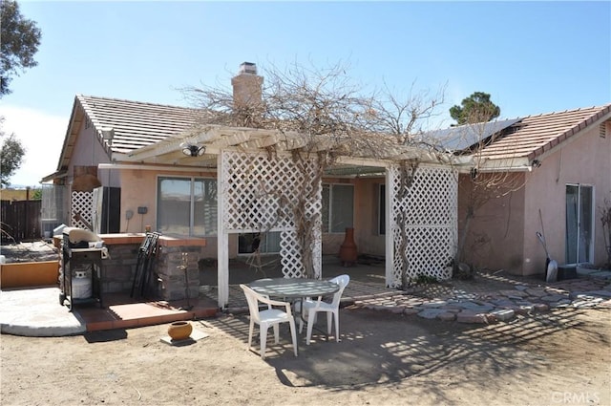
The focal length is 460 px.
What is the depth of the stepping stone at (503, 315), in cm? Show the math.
Endpoints: (490, 316), (515, 313)
Actual span ~ 39.8 cm
Apparent span = sqrt((515 - 490)**2 + (316 - 313)**2) = 25 px
Depth = focal length * actual span / apparent span = 460 * 39.8 / 25 = 732.3 cm
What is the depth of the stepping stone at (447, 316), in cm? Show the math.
Endpoints: (438, 316), (455, 316)
Actual span ~ 27.6 cm
Apparent span = 455 - 438 = 17 px
Depth = focal length * actual span / apparent span = 460 * 27.6 / 17 = 746.8 cm
